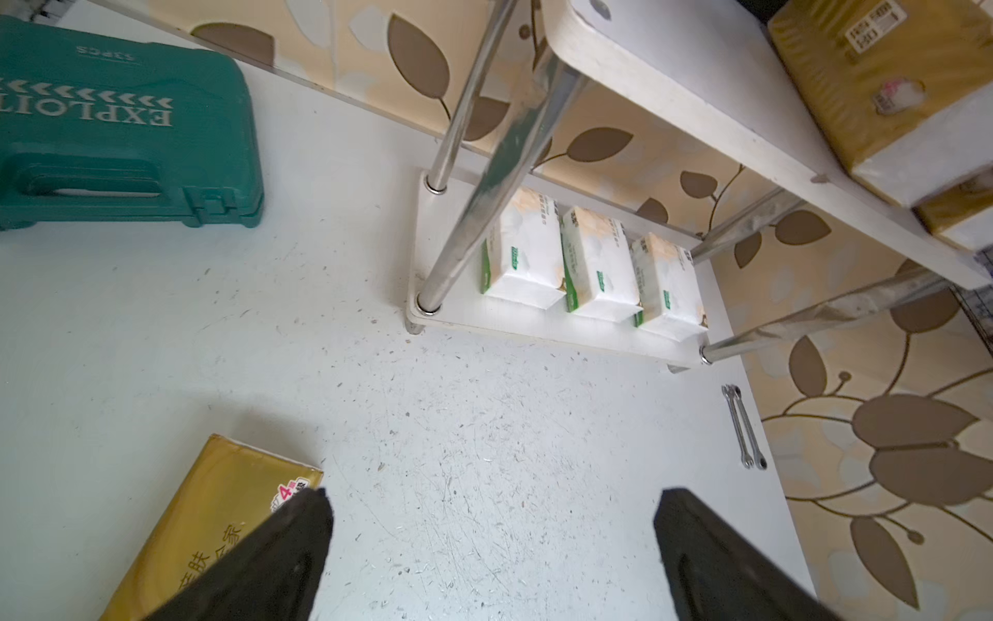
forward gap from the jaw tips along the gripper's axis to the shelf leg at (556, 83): 13.4 centimeters
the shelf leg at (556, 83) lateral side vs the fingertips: Right
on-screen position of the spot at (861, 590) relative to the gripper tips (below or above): Below
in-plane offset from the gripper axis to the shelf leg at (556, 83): 3.0 centimeters right / 10.4 centimeters up
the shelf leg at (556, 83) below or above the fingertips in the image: Above
